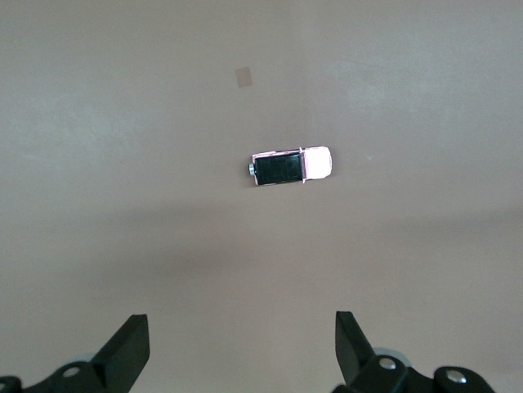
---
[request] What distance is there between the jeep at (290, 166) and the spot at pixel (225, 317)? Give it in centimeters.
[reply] About 30.5 centimeters apart.
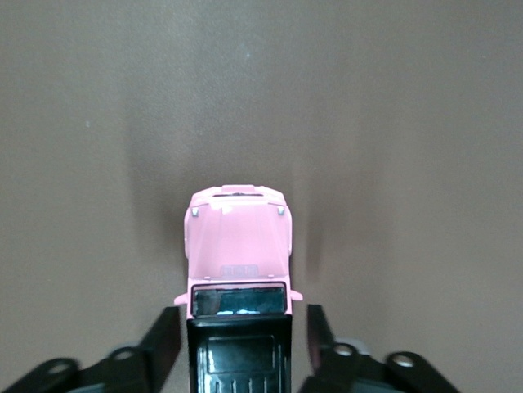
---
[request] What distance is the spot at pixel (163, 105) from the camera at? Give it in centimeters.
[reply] Looks like 15.5 centimeters.
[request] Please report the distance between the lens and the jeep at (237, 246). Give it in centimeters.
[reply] That's 13.8 centimeters.
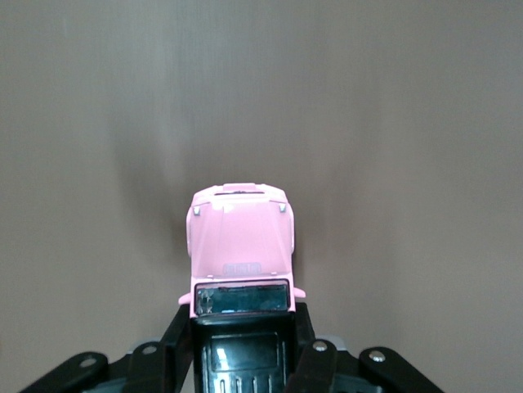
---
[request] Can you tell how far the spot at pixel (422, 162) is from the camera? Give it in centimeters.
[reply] The spot at pixel (422, 162) sits about 17.5 centimeters away.
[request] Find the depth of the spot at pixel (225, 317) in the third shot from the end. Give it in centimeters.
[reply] Roughly 58.4 centimeters.
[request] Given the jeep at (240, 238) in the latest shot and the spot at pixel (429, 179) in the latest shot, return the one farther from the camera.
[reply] The spot at pixel (429, 179) in the latest shot is the more distant one.
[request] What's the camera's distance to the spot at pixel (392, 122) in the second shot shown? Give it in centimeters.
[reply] Somewhere near 16.6 centimeters.
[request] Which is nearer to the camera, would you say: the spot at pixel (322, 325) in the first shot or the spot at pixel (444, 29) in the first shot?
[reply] The spot at pixel (444, 29) in the first shot is nearer the lens.
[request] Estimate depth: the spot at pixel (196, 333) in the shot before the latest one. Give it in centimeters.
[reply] About 12.8 centimeters from the camera.
